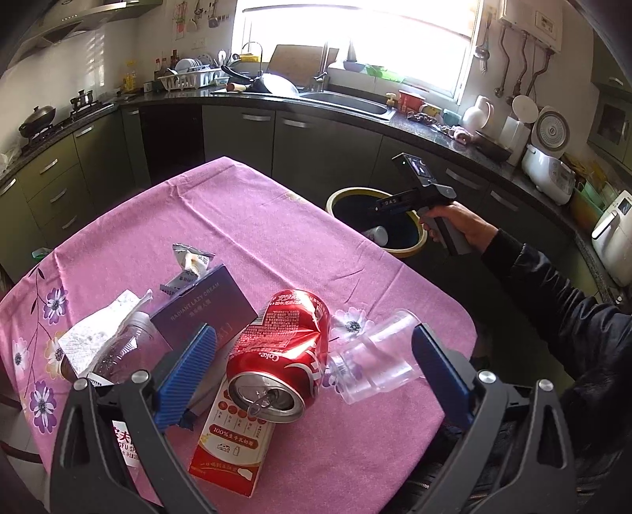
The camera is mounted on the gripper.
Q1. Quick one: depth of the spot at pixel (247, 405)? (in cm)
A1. 14.3

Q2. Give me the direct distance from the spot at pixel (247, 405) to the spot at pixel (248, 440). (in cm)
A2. 3.9

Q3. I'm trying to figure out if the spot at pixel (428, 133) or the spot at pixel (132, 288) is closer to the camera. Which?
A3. spot at pixel (132, 288)

